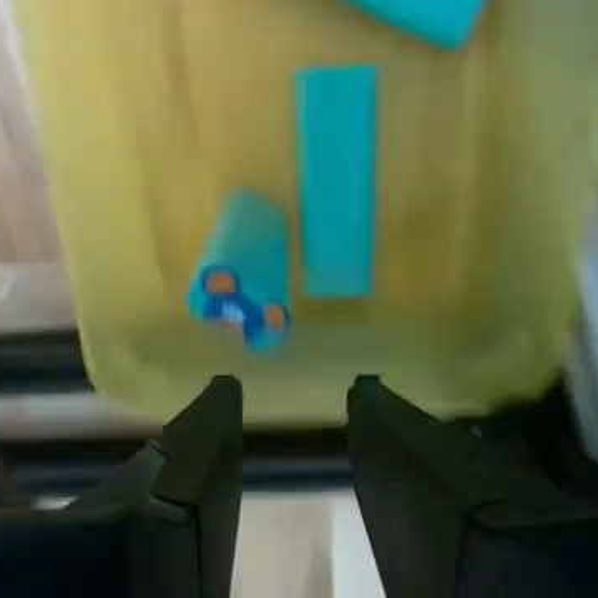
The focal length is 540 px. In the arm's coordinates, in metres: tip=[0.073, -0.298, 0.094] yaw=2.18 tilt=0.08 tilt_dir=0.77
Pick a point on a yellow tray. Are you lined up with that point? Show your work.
Yellow tray: pixel (127, 198)
Going straight down, the gripper lands at: (285, 330)
Error right in the image ~ -0.050 m
Error up in the image ~ 0.020 m
Image right, in the arm's axes = (cos(yaw), sin(yaw)) = (cos(2.18), sin(2.18)) = (-0.572, 0.820)
Image up, in the arm's axes = (-sin(yaw), cos(yaw)) = (-0.820, -0.572)
Move = error right * image right + error up * image up = -0.050 * (-0.572, 0.820) + 0.020 * (-0.820, -0.572) = (0.012, -0.052) m
Target = tip + move = (0.073, -0.298) + (0.012, -0.052) = (0.085, -0.350) m
Length of the move = sqrt(0.012**2 + (-0.052)**2) = 0.053 m
Lined up (within 0.02 m)? 0.053 >= 0.02, so no
